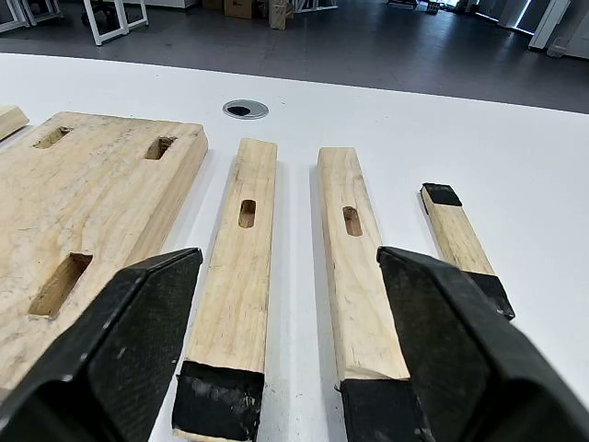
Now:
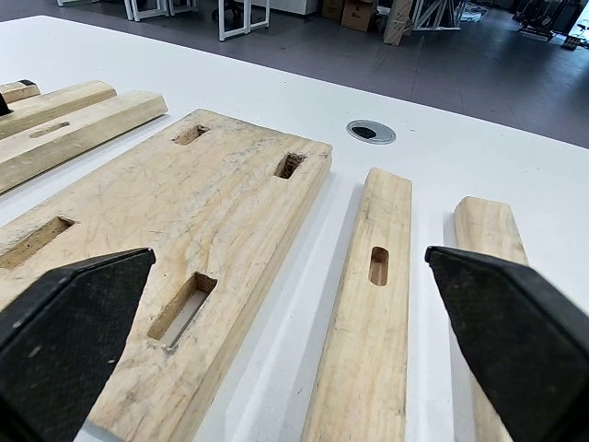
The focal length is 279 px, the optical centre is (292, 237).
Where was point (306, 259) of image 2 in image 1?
[191, 226]
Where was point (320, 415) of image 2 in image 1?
[198, 328]
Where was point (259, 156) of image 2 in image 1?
[128, 144]
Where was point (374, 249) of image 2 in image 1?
[244, 202]
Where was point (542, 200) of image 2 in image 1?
[389, 141]
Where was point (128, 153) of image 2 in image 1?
out of view
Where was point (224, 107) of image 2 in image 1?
[92, 108]
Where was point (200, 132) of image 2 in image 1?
[63, 133]
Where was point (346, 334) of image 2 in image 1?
[219, 268]
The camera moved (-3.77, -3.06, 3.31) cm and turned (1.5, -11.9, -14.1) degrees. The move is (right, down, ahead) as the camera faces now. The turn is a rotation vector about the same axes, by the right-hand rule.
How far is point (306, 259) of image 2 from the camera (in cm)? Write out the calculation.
In image 1: (191, 226)
Lens distortion: small
Without the rotation = (191, 226) rotated by (-1.5, 11.9, 14.1) degrees = (257, 217)
Parallax in x = 257 - 306 = -49 px
Pixels from centre = 257 - 292 = -35 px
Depth = (focal length · move right - pixels from centre · move ahead) / parallax = (279 · (-3.77) - (-35) · 3.31) / (-49) = (-1051.83 - (-115.85)) / (-49) = -935.98 / (-49) = 19.1 cm
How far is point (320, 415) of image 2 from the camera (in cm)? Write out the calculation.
In image 1: (198, 328)
Lens distortion: small
Without the rotation = (198, 328) rotated by (-1.5, 11.9, 14.1) degrees = (239, 313)
Parallax in y = 313 - 415 = -102 px
Pixels from centre = 313 - 237 = 76 px
Depth = (focal length · move down - pixels from centre · move ahead) / parallax = (279 · (-3.06) - 76 · 3.31) / (-102) = (-853.74 - 251.56) / (-102) = -1105.3 / (-102) = 10.8 cm
